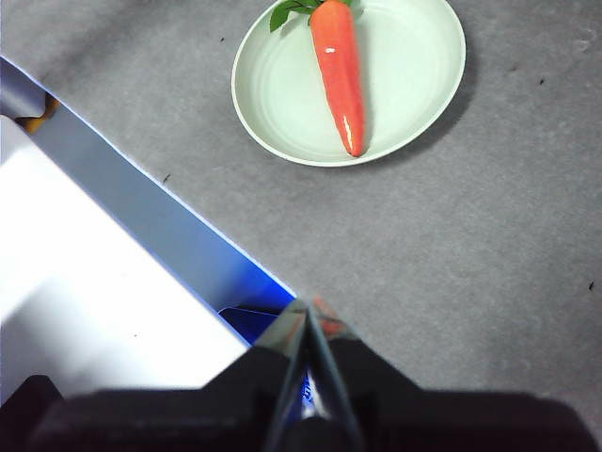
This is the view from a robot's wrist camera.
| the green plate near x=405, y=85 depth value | 36.3cm. |
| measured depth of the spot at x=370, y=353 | 9.4cm. |
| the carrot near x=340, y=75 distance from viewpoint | 34.8cm. |
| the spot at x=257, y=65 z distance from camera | 41.0cm. |
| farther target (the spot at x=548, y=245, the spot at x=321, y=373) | The spot at x=548, y=245. |
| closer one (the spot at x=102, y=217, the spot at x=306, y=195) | The spot at x=306, y=195. |
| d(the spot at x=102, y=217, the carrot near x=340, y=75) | 26.0cm. |
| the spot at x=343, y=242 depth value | 33.3cm. |
